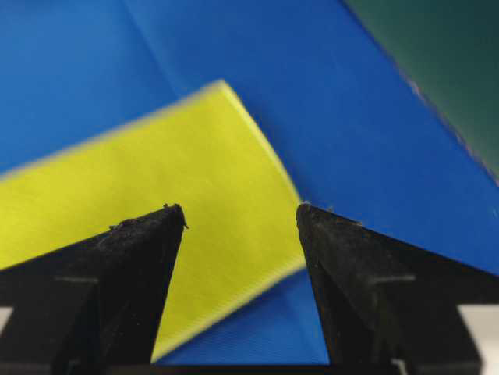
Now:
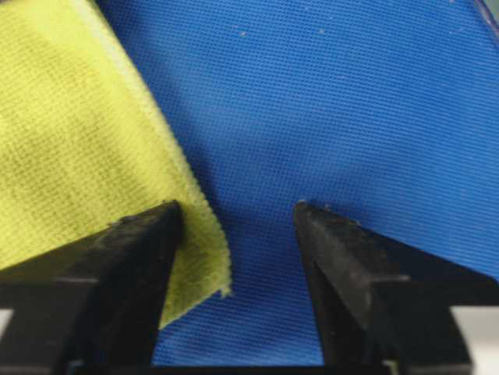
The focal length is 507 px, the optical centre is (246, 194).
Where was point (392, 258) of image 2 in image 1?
on the gripper
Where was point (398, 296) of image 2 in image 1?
on the gripper
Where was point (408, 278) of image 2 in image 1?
on the gripper
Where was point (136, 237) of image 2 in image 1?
on the gripper
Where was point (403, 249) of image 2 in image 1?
on the gripper
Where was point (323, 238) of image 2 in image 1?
on the gripper
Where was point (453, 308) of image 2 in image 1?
on the gripper
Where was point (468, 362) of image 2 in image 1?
on the gripper
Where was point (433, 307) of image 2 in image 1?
on the gripper
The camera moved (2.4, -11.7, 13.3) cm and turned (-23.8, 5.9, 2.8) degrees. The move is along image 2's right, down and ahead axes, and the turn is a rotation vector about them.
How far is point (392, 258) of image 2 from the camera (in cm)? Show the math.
Same point in image 1: it moves with the camera, so can't triangulate
Depth by eye ~ 9.7 cm
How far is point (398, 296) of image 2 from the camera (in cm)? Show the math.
Same point in image 1: it moves with the camera, so can't triangulate
Depth by eye ~ 8.1 cm
